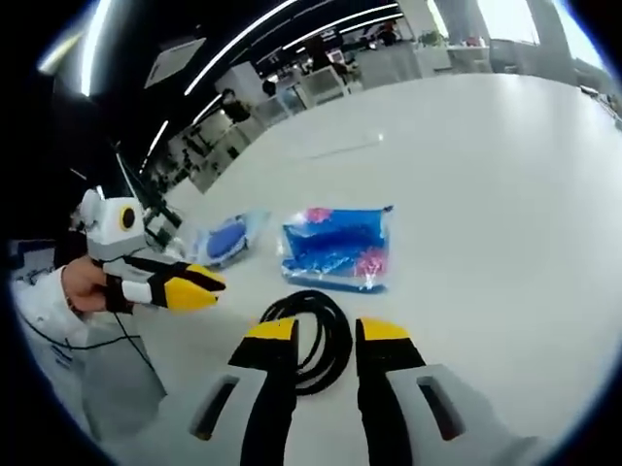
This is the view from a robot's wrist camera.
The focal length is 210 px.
Of the spot at pixel (166, 167) and the spot at pixel (283, 64), the camera is closer to the spot at pixel (283, 64).
Of the spot at pixel (384, 99) and the spot at pixel (476, 324), the camera is closer to the spot at pixel (476, 324).
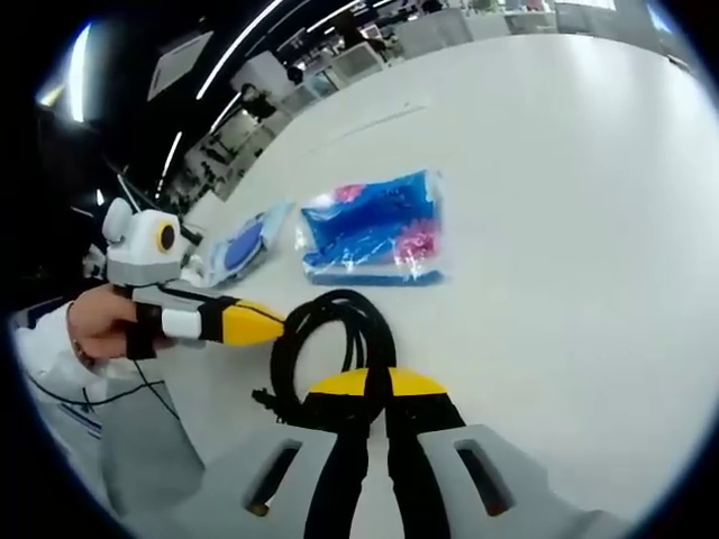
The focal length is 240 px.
Of the spot at pixel (535, 277) and the spot at pixel (488, 246), the camera is closer to the spot at pixel (535, 277).
Of the spot at pixel (348, 60) and the spot at pixel (365, 92), the camera is closer to the spot at pixel (365, 92).
